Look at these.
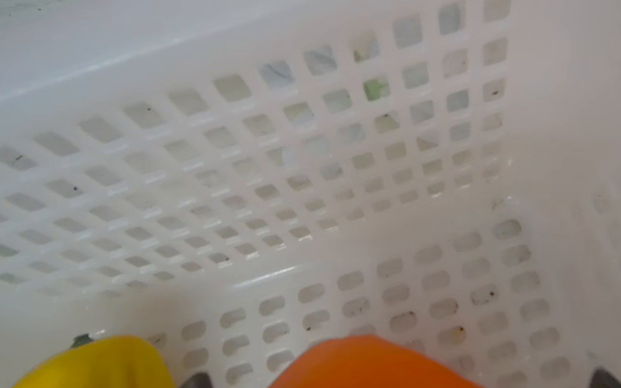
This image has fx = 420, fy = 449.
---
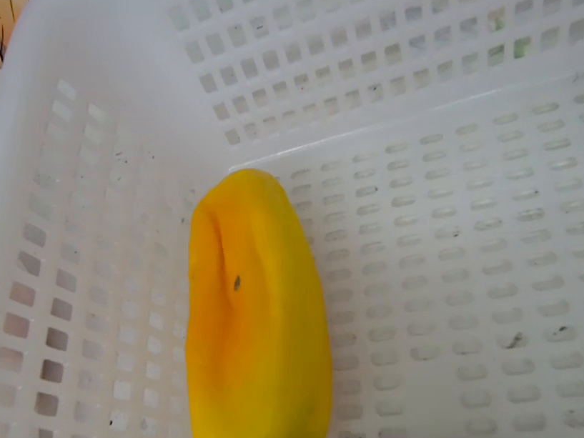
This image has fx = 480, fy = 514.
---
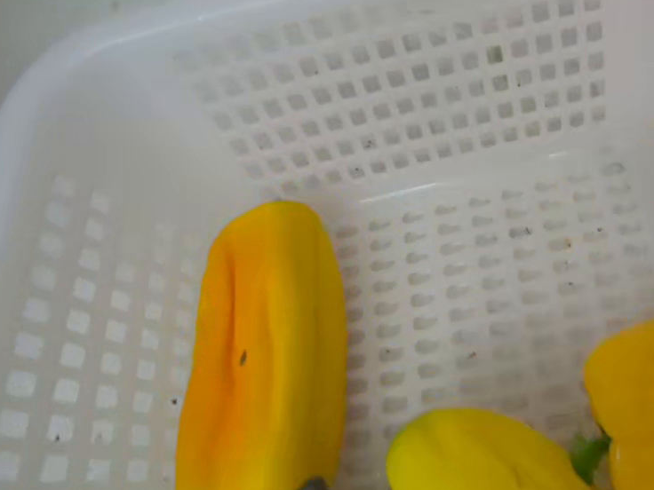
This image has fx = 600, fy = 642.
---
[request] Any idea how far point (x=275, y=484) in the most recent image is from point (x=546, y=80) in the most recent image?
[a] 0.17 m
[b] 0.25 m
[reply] [a]
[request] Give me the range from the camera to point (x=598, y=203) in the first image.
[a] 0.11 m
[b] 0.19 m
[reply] [a]
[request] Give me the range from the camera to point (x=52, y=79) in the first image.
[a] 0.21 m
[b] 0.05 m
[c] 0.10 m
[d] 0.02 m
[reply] [c]
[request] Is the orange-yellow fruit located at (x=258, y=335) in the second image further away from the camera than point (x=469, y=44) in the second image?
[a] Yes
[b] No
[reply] [b]
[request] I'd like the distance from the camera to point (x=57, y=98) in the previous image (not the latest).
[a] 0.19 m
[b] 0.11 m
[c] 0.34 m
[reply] [a]
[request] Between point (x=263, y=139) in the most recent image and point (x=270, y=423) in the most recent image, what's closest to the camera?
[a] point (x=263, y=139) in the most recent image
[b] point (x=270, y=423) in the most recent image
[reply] [b]
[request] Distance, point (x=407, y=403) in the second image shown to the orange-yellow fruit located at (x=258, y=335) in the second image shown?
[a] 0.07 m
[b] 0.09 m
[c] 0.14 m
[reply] [a]
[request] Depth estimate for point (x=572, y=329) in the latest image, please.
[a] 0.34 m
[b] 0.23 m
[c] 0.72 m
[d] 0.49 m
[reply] [b]
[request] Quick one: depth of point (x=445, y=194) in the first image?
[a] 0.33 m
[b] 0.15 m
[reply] [b]
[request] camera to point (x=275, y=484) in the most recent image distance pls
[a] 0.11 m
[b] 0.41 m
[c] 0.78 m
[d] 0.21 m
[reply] [d]
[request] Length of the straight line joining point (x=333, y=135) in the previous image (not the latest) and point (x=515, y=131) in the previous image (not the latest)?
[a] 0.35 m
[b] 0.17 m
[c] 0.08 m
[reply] [c]
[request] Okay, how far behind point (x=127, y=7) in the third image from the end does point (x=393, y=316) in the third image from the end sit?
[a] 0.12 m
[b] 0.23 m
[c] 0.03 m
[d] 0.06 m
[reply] [d]
